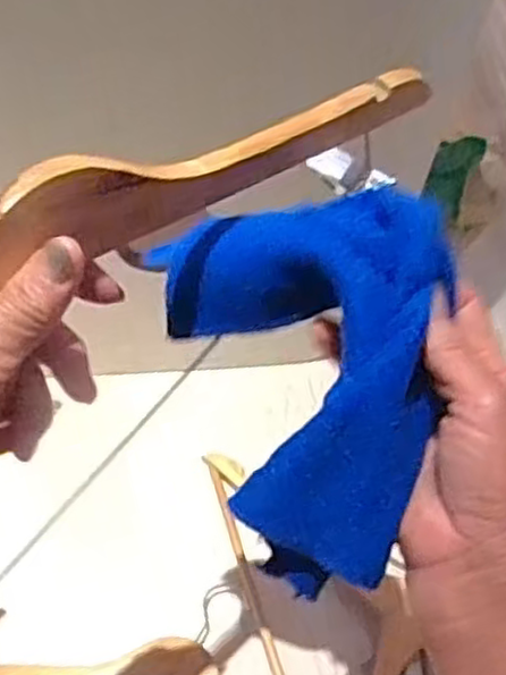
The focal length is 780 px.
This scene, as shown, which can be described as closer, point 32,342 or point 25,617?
point 32,342

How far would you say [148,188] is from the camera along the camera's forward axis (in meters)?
0.32

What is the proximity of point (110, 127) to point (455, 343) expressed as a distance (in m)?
0.34

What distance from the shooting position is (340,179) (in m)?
0.43

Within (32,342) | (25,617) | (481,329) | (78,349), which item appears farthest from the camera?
(25,617)

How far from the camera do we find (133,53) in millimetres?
566

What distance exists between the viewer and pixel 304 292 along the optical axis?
0.34 metres

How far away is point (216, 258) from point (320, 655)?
434 millimetres

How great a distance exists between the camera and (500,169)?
967 millimetres

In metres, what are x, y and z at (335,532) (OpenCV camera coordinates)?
(0.036, 0.084, 0.327)

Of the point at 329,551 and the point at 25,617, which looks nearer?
the point at 329,551

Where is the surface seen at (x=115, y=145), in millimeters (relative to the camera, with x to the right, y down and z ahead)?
(-98, -129, 590)

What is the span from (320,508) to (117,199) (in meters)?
0.15

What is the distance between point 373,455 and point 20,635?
459mm

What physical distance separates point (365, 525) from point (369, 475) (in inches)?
0.90

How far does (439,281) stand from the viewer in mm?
337

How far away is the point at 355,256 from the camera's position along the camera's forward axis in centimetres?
33.1

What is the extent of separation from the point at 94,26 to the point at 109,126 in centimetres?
6.0

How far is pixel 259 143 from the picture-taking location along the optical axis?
352mm

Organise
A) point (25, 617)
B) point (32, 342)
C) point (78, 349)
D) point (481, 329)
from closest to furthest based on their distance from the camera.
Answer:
point (32, 342) < point (78, 349) < point (481, 329) < point (25, 617)

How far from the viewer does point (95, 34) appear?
1.825ft

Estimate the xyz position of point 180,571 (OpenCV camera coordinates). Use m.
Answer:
(-0.067, 0.218, 0.698)
